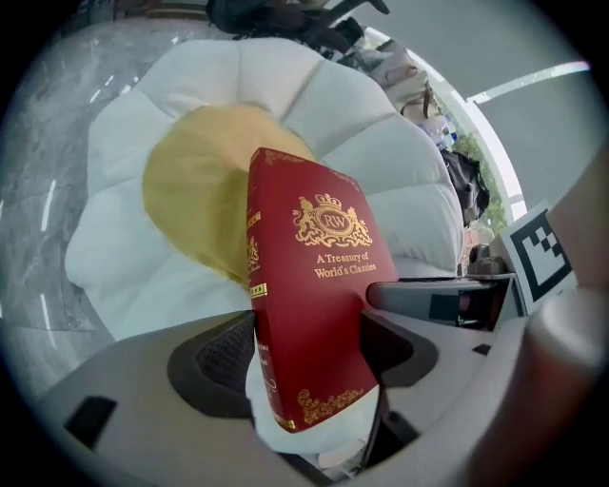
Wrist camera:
Is the distance from the camera to the surface at (373, 163) smaller than the distance from the camera to the surface at (223, 220)?
Options: No | Yes
No
Is the surface at (212, 205) nearer to the point the photo was taken from than the surface at (357, 130)?
Options: No | Yes
Yes
How far apart are the surface at (373, 163) and the surface at (223, 220) in real space, point to point?
Options: 13.4 inches | 8.4 inches
13.4 inches
